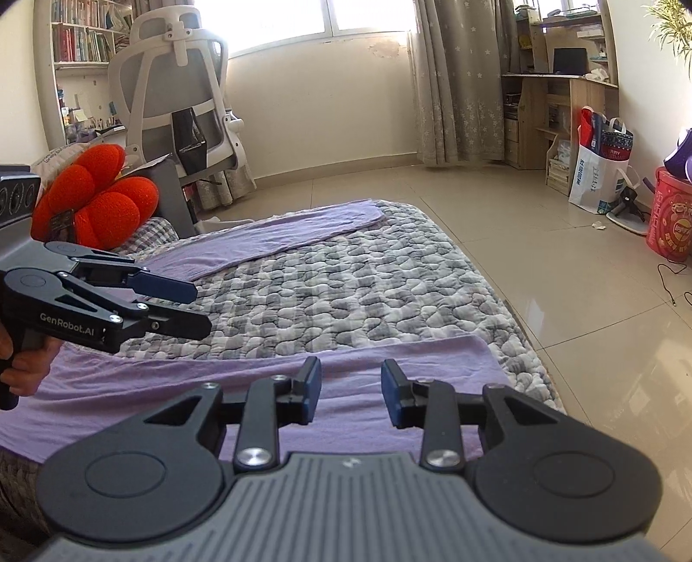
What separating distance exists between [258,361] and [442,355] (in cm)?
13.6

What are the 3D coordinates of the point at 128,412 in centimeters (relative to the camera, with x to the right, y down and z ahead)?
(-17.6, 10.0, 19.9)

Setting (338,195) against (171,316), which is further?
(338,195)

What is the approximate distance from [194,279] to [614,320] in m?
1.020

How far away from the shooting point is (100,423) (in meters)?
0.187

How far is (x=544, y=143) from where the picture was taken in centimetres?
184.1

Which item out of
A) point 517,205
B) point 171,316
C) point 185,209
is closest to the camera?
point 171,316

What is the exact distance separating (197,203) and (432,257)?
212.7cm

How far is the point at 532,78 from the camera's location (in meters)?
1.604

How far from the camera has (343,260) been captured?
1.168 feet

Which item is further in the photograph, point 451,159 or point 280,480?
point 451,159

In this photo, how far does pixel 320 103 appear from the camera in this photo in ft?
6.612

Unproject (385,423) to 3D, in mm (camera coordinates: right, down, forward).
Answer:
(22, 80, 175)

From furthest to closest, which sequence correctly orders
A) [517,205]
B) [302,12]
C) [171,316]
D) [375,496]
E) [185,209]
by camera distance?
[302,12], [517,205], [185,209], [171,316], [375,496]

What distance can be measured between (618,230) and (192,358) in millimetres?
1689

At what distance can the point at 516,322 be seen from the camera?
0.241m

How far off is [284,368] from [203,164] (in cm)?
113.4

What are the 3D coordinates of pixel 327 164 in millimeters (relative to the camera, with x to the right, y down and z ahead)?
(-155, -903, 2250)

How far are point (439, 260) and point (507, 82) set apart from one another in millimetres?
2297

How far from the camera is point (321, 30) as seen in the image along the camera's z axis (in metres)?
1.721

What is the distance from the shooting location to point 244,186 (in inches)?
82.12

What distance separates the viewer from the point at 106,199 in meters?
0.562
